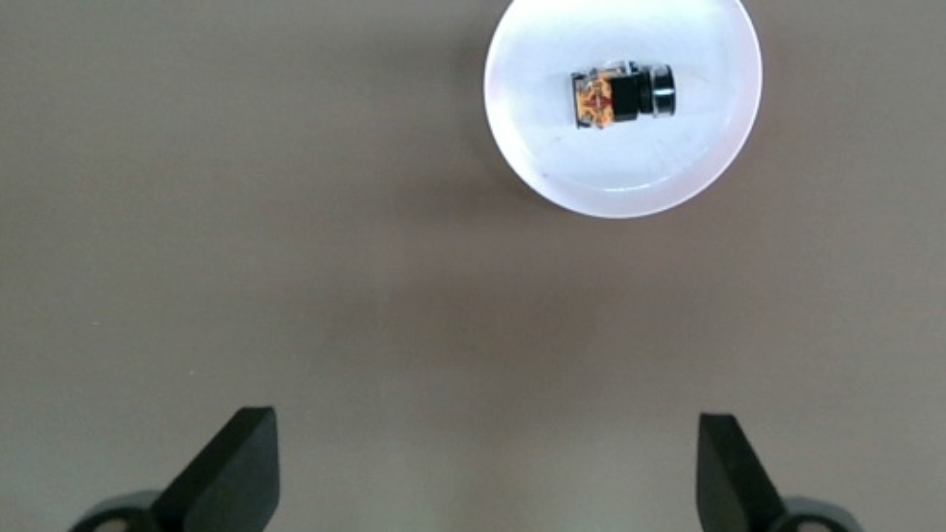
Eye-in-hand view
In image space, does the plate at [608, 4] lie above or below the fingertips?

Above.

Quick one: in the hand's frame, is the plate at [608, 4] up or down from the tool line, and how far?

Up 13.2 cm.

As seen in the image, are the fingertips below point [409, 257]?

Yes.

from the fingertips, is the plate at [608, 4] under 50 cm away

Yes.

